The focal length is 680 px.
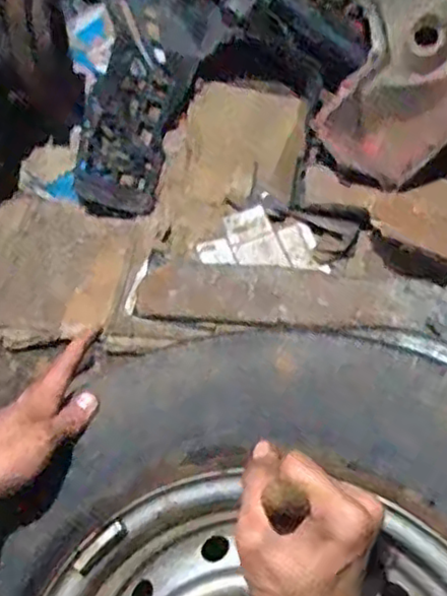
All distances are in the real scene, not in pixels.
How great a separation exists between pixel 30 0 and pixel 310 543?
802 mm

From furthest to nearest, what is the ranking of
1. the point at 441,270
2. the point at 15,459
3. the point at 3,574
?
1. the point at 441,270
2. the point at 3,574
3. the point at 15,459

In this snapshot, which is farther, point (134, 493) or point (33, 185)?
point (33, 185)

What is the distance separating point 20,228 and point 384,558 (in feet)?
2.424

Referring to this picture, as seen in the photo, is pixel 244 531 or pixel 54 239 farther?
pixel 54 239

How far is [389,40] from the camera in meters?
0.985

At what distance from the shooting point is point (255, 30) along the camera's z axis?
1.039 m

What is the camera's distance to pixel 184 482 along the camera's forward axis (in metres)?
0.472

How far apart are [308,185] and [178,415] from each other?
61.7cm

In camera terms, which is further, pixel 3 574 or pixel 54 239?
pixel 54 239

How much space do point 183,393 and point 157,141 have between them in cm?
65.7

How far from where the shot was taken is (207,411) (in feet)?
1.542

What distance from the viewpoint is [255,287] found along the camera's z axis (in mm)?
893

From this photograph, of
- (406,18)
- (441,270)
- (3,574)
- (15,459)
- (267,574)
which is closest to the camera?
(267,574)

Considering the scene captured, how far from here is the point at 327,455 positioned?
0.451 m

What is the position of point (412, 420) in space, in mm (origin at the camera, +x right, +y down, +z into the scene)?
(126, 82, 448)

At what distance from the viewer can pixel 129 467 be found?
473 mm

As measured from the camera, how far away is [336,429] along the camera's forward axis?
0.456m

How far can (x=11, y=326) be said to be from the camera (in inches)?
35.40

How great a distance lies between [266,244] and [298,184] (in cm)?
12.4

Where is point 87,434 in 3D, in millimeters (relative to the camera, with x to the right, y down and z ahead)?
(-99, 99, 484)

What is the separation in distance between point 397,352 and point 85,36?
91.3cm

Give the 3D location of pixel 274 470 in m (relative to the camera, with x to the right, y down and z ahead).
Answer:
(0.028, 0.095, 0.366)
